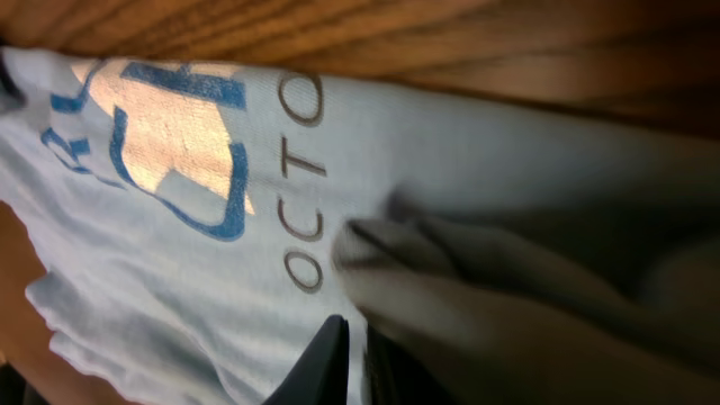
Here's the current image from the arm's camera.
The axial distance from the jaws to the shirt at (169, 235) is 6 cm.
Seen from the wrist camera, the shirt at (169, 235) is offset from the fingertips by 8 cm left.
